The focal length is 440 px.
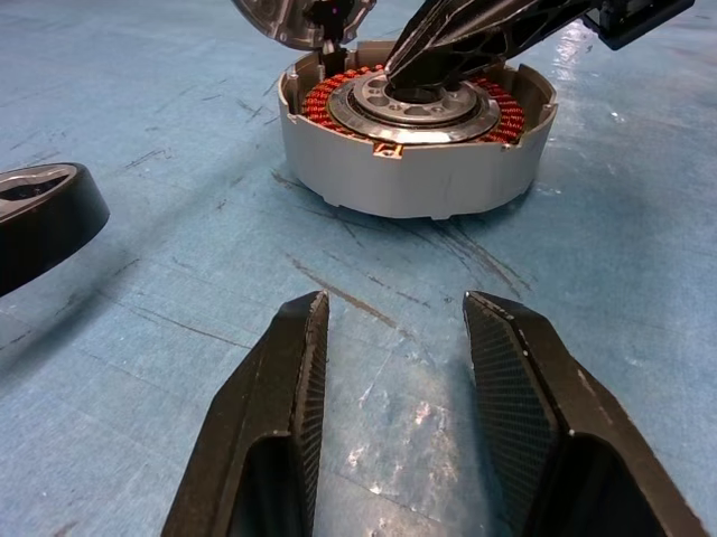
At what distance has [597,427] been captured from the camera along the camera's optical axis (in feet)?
0.209

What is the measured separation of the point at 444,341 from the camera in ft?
0.381

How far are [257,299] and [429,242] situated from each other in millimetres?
58

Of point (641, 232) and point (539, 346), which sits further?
point (641, 232)

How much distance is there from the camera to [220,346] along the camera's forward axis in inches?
4.58

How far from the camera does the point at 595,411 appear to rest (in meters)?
0.067

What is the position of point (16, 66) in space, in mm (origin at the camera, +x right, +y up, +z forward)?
(-205, 123, 261)

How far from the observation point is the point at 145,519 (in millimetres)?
87

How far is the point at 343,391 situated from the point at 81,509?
5.9 cm

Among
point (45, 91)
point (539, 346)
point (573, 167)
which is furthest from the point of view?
point (45, 91)

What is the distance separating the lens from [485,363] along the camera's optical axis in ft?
0.348

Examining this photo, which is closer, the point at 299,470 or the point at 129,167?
the point at 299,470

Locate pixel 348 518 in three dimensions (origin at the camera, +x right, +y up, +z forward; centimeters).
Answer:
(-0.2, -4.9, 8.7)

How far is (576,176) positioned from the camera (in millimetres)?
170

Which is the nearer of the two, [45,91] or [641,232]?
[641,232]

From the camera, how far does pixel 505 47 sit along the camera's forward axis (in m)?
0.139

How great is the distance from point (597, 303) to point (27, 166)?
0.221 m

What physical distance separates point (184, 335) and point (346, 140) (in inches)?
2.76

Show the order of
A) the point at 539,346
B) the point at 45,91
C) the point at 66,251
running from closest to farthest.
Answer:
the point at 539,346 → the point at 66,251 → the point at 45,91

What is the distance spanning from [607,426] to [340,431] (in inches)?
2.19

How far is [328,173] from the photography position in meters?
0.136

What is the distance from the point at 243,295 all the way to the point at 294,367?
5.7cm

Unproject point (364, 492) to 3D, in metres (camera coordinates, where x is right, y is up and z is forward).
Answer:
(0.001, -0.046, 0.090)
